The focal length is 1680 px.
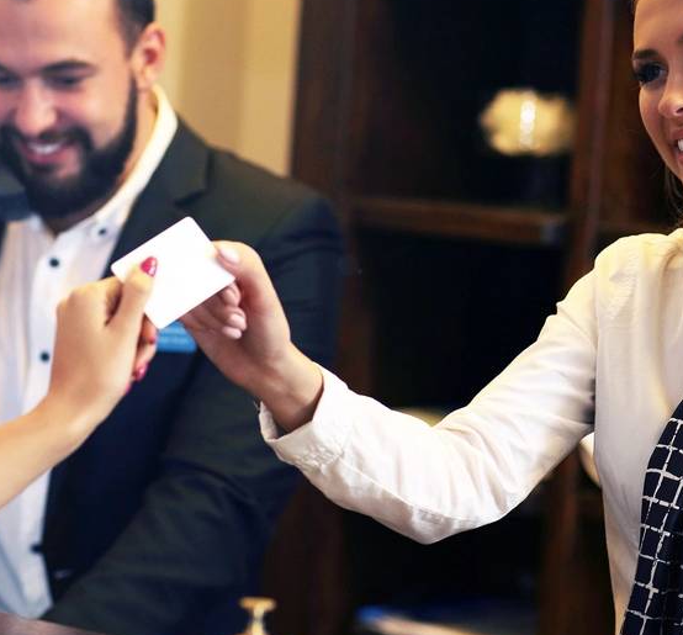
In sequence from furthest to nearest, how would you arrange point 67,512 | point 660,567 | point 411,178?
point 411,178, point 67,512, point 660,567

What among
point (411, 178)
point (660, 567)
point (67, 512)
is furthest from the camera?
point (411, 178)

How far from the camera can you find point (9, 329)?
3007 millimetres

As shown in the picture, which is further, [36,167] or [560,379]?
[36,167]

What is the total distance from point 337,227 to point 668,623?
1.35 meters

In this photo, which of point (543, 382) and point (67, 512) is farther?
point (67, 512)

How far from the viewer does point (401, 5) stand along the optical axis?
344 centimetres

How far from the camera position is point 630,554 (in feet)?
6.59

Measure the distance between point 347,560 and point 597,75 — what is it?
1.12 metres

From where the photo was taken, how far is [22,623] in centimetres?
166

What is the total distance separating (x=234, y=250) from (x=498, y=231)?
1.50 meters

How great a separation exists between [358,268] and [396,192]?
0.19 meters

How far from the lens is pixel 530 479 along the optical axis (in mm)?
2020

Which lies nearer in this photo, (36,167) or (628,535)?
(628,535)

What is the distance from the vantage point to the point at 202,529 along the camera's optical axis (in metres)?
2.79

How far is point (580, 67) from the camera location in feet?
10.4

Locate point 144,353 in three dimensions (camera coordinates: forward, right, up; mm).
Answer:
(1713, -199, -36)

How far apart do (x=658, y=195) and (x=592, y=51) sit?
14.2 inches

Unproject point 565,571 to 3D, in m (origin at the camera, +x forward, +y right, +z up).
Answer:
(3.19, 0.43, -0.48)

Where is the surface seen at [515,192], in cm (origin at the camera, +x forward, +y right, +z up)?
(370, 39, 28)

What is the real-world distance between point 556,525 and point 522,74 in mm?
1106

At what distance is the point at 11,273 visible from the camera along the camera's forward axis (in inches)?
119

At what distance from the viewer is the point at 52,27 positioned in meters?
2.95
